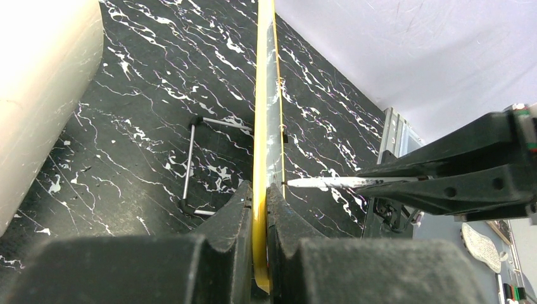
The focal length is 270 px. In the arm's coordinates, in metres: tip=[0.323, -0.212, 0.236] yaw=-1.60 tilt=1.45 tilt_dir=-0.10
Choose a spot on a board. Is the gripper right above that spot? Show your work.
Board: pixel (267, 125)
Going straight down, the gripper lands at: (259, 187)
Gap right in the picture ≈ -0.007 m (as if seen from straight overhead; perspective puts the point's pixel right of the landing spot)
Gap up in the picture ≈ 0.028 m
Picture right, in the arm's axes = (cos(yaw), sin(yaw)) = (cos(-1.60), sin(-1.60)) = (-0.029, -1.000)
Picture up, in the arm's axes = (-sin(yaw), cos(yaw)) = (1.000, -0.029)
Move = gap right · picture right + gap up · picture up = -0.007 · (-0.029, -1.000) + 0.028 · (1.000, -0.029) = (0.028, 0.006) m
Target = tip + move = (0.323, -0.212) + (0.028, 0.006) = (0.351, -0.206) m
Length of the move = √(0.028² + 0.006²) = 0.029 m
Lined up (within 0.02 m)? 0.029 ≥ 0.02, so no
